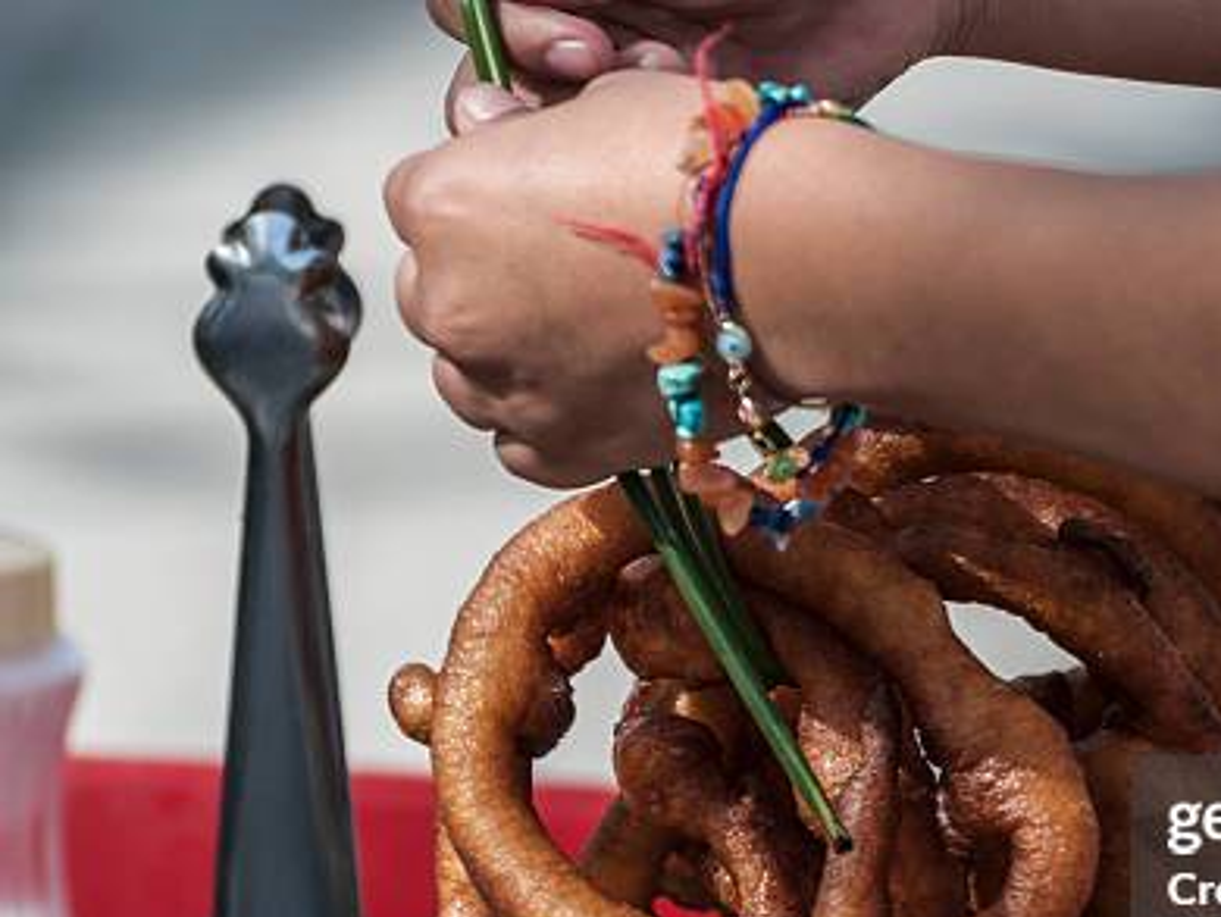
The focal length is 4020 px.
> In this picture, how far from the camera is the black metal tongs?
0.862 m
> How long would the braided bracelet near (x=734, y=342) be if I held it up to a ruler?
0.082 m
> What's the distance from my viewpoint to the braided bracelet near (x=734, y=342)?
0.744 m
